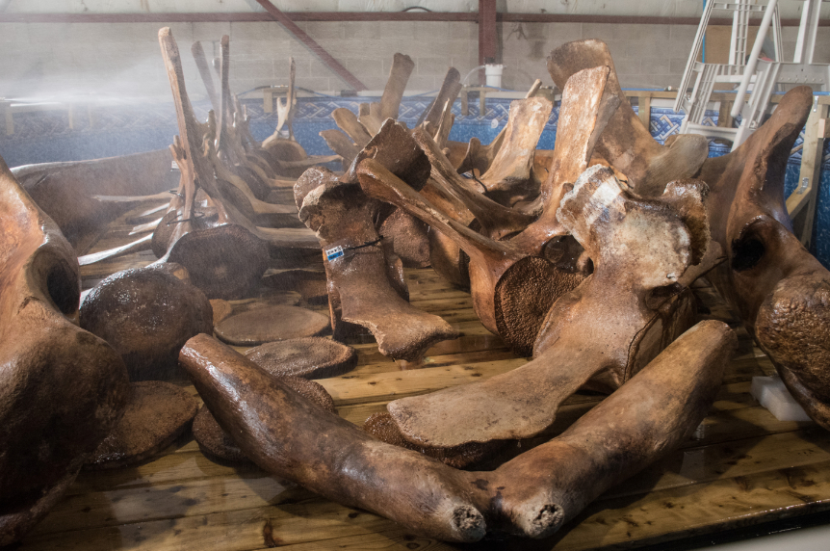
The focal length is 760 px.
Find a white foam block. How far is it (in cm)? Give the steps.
Position in the image: (777, 399)
Endpoints: (752, 378), (809, 420)
Size in the image = sqrt((809 - 752)^2 + (420 - 378)^2) = 71 px
Real size: about 17.0 cm
Depth = focal length * real size / size in the image = 760 * 17.0 / 71 = 182.0 cm
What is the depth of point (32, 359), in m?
1.267
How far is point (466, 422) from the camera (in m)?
1.470
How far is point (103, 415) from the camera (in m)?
1.357
